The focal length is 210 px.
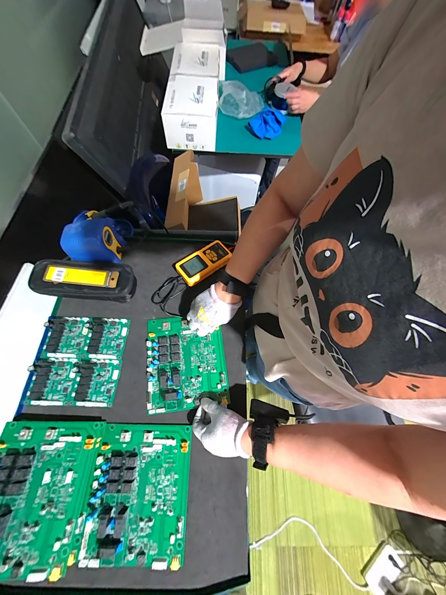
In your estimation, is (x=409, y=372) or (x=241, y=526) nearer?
(x=409, y=372)

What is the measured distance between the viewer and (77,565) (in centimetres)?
33.9

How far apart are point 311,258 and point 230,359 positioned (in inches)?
12.77

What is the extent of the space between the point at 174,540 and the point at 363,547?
1275mm

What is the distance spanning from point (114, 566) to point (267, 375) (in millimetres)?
390

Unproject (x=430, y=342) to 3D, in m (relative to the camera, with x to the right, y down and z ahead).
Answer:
(0.144, 0.032, 0.145)

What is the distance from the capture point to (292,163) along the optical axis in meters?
0.340

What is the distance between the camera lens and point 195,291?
538mm

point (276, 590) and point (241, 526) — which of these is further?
point (276, 590)

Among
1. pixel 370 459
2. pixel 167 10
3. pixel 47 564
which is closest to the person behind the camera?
pixel 370 459

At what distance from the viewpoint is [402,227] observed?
5.97 inches

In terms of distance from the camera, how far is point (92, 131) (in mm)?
778

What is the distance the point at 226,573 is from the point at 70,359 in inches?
18.94

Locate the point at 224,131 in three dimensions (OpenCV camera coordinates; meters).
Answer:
(0.005, -0.699, 0.877)

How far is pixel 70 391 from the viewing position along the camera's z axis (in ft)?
1.434

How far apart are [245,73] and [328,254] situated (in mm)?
1380

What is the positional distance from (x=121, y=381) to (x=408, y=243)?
1.690 ft

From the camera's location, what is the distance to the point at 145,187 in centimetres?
80.8

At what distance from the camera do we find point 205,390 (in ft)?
1.466

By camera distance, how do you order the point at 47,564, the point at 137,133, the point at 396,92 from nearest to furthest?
the point at 396,92
the point at 47,564
the point at 137,133

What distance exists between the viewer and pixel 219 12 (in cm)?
96.2

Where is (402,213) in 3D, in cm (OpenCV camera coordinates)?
(13.0, -6.1, 15.1)

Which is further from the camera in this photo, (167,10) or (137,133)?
(167,10)
